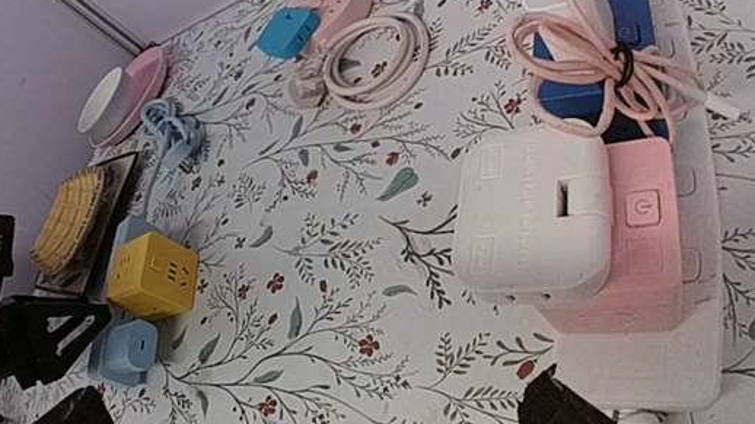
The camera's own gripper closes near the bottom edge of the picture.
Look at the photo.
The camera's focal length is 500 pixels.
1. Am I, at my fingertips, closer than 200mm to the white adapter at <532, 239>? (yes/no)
yes
